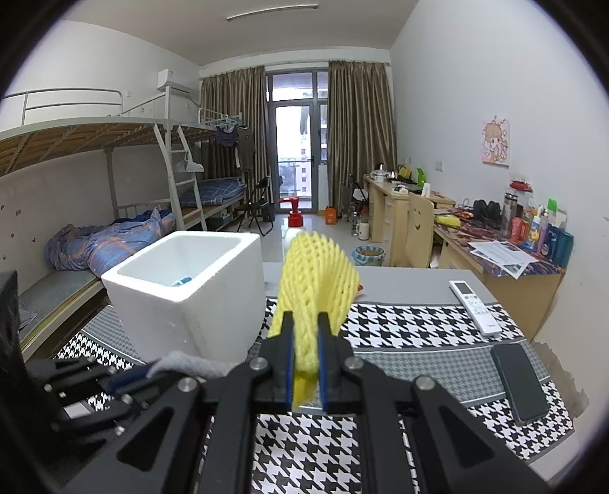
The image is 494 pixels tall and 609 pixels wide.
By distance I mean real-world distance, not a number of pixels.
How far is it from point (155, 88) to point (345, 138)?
3.06 meters

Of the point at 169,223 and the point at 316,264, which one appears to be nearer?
the point at 316,264

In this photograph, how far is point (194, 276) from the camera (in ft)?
1.22

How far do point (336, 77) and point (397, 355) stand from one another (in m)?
4.04

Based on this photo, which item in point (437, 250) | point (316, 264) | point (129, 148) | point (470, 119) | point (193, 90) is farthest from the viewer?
point (193, 90)

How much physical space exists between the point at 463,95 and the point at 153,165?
3604mm

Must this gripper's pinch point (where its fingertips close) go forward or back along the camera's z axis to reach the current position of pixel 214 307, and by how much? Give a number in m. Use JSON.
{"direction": "forward", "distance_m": 0.103}

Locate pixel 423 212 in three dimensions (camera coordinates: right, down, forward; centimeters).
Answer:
(58.7, -23.0, 104.1)

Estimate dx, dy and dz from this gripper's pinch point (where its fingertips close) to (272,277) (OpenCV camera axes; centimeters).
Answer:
(-7.8, 0.7, 41.9)

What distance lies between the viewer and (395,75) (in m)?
2.63

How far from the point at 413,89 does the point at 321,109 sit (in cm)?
167.3

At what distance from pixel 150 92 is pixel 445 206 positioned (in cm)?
381.6

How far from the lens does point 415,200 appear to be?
3.699 feet

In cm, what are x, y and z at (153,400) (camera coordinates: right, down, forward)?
(-9.8, 9.1, 10.6)

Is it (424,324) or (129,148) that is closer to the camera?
(424,324)

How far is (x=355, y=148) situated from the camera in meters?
3.39

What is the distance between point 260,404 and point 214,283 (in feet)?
0.60

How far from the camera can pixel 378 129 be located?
10.494ft

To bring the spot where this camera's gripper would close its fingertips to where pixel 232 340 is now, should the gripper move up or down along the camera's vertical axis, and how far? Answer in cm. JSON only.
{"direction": "down", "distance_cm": 6.7}

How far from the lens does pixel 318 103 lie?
129.95 inches

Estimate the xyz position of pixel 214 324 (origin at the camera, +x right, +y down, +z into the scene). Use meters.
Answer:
(-0.098, 0.072, 0.233)

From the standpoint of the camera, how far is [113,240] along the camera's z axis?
3.757ft

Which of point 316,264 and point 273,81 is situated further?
point 273,81

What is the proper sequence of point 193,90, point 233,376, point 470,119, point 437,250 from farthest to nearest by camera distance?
point 193,90 → point 470,119 → point 437,250 → point 233,376

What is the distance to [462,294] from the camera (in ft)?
1.36

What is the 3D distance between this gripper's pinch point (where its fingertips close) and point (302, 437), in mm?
182

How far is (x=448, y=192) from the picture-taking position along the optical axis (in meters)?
1.73
